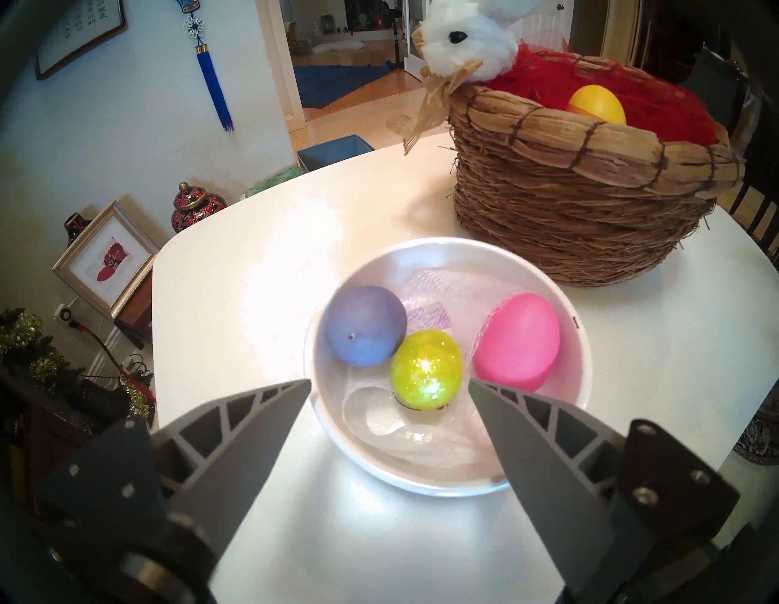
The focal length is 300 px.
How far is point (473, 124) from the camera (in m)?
0.170
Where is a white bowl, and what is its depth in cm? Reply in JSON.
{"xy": [421, 473], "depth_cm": 11.1}
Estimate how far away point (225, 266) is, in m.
0.263
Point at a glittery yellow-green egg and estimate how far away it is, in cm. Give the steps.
Location: (426, 370)
Opposite edges: (426, 329), (426, 410)
Size in the image = 410 - 329 = 81 px
Physical size ≈ 3.8 cm
Depth = focal length × physical size / size in the image = 300 × 3.8 / 81 = 14.1 cm
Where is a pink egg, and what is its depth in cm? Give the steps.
Location: (516, 341)
Opposite edges: (481, 329), (560, 349)
Size in the image = √((560 - 481)² + (349 - 329)²) = 81 px
Physical size ≈ 3.8 cm
Depth = focal length × physical size / size in the image = 300 × 3.8 / 81 = 14.1 cm
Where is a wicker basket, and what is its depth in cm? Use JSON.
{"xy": [582, 211], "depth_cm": 16.1}
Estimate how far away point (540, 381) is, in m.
0.137
